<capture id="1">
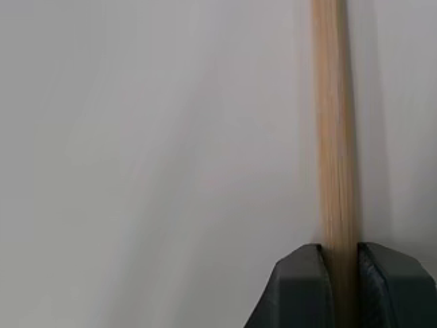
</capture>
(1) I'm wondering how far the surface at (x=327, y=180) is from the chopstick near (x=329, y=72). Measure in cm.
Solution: approximately 2.3 centimetres
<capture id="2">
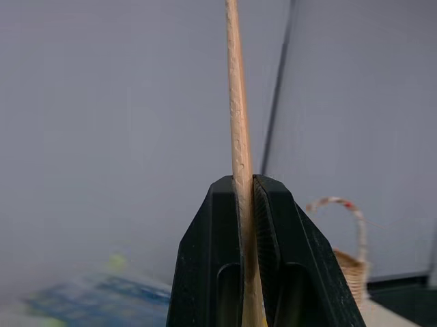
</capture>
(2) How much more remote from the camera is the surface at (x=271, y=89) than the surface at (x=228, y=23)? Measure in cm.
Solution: approximately 75.3 centimetres
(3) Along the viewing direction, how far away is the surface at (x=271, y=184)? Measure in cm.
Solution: approximately 8.3 centimetres
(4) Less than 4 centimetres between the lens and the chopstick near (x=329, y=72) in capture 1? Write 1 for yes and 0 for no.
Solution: 0
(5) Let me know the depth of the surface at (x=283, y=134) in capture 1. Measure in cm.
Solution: approximately 10.9 centimetres
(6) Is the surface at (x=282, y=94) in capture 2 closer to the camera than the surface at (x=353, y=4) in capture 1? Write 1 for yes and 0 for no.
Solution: 0
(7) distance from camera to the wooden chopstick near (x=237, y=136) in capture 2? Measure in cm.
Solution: approximately 9.8 centimetres
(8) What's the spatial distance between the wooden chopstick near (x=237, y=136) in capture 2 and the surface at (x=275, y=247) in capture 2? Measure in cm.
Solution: approximately 4.6 centimetres
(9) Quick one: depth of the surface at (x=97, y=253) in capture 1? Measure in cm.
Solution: approximately 10.8 centimetres
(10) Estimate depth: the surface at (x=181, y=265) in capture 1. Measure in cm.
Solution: approximately 10.4 centimetres
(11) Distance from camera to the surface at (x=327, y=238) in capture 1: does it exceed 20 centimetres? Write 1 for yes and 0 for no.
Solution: 0
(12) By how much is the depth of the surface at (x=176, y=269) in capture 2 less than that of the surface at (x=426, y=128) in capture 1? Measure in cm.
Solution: 4.4 centimetres
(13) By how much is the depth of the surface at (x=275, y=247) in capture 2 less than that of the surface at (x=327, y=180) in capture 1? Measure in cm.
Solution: 3.7 centimetres
